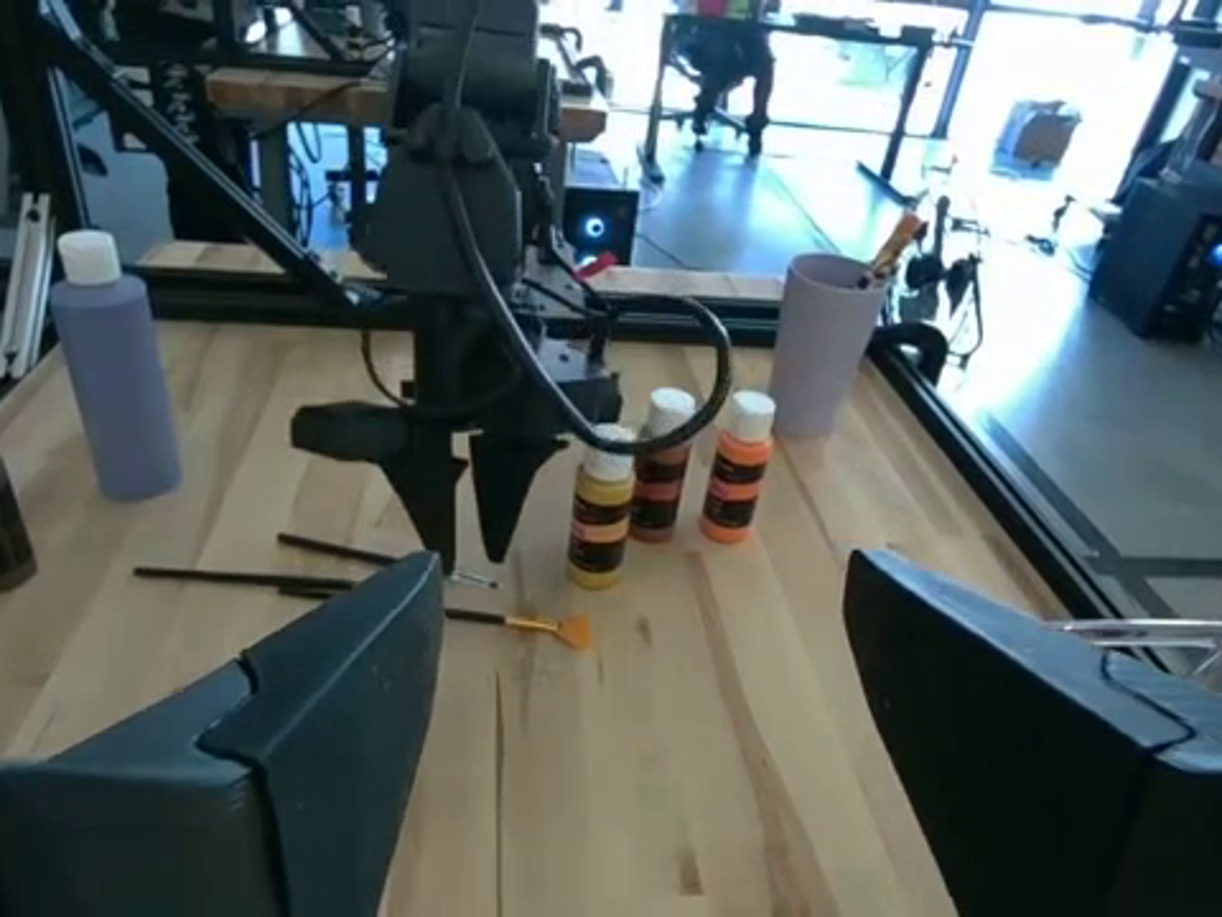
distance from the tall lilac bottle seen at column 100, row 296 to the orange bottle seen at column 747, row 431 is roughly 37.7 centimetres
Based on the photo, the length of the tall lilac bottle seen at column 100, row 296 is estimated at 16.6 centimetres.
